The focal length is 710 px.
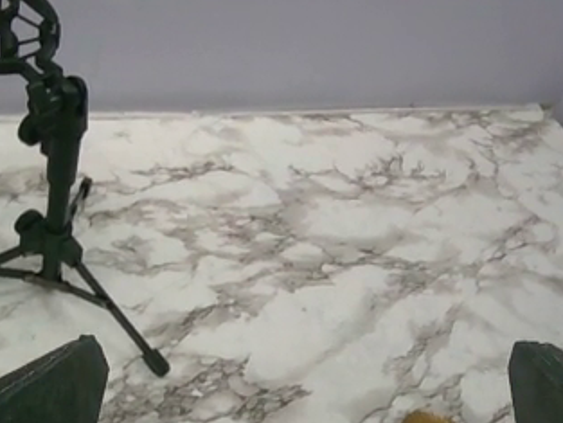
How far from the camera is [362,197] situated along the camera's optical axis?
0.745 meters

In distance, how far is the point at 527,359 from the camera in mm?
132

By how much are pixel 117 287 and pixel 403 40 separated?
1.444 feet

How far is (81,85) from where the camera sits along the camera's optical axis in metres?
0.429

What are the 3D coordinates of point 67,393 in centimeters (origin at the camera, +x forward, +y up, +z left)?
(13.1, -3.4, 3.9)

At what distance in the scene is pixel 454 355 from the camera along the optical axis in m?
0.629

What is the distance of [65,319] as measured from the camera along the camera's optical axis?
1.774ft

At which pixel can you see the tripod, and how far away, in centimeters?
(62, 179), 46.8 centimeters

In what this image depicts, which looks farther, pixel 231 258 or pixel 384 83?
pixel 384 83

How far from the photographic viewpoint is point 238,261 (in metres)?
0.631

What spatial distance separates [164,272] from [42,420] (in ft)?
1.582

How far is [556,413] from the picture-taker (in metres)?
0.114

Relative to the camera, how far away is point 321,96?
2.713 ft

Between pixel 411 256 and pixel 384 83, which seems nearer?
pixel 411 256

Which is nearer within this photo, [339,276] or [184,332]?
[184,332]

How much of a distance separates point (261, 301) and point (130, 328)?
0.420ft

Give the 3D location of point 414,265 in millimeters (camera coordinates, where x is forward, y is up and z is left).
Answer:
(695, -54, -133)

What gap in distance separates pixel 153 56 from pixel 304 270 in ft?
0.823
